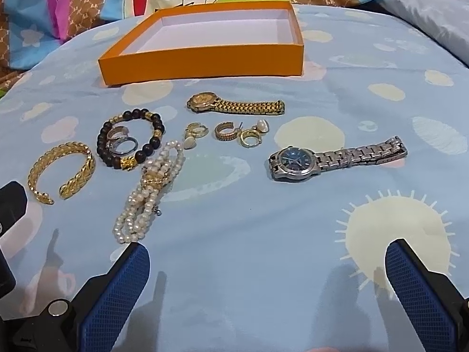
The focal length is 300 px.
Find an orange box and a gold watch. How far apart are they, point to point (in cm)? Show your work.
Orange box: at (183, 28), depth ≈ 39.2 cm
Gold watch: at (207, 101), depth ≈ 23.0 cm
Difference across the image ≈ 17.0 cm
Depth difference = 39.2 - 23.0 = 16.2 cm
Straight-line distance = √(difference across the image² + depth difference²) = √(17.0² + 16.2²) = 23.5 cm
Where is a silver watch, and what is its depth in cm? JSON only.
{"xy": [291, 163], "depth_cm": 17.4}
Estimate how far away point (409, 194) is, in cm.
16.3
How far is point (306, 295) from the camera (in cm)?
12.2
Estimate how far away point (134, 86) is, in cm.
26.7
